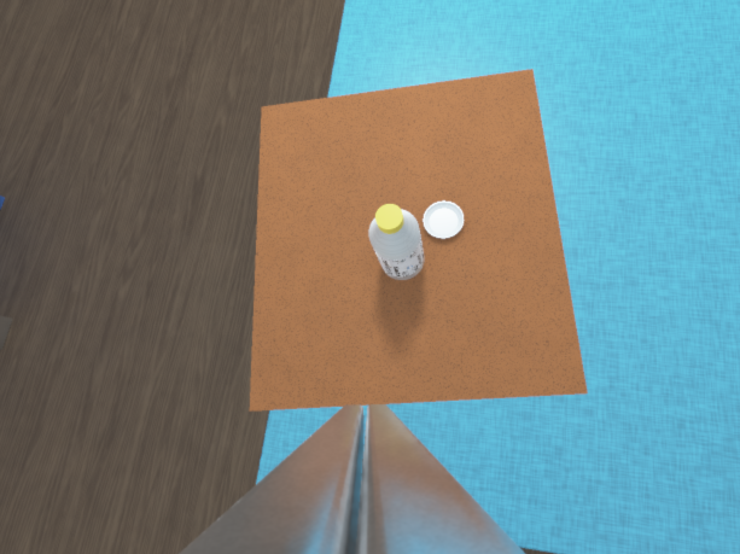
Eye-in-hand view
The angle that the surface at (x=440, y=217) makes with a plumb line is 90 degrees.
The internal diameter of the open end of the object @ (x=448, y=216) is 5.2 centimeters.
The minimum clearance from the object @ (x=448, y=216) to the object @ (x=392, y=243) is 2.0 centimeters.
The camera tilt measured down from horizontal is 70 degrees.
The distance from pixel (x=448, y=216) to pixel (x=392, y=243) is 14.9 centimeters.
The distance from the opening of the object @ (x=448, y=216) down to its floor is 0.6 centimeters.
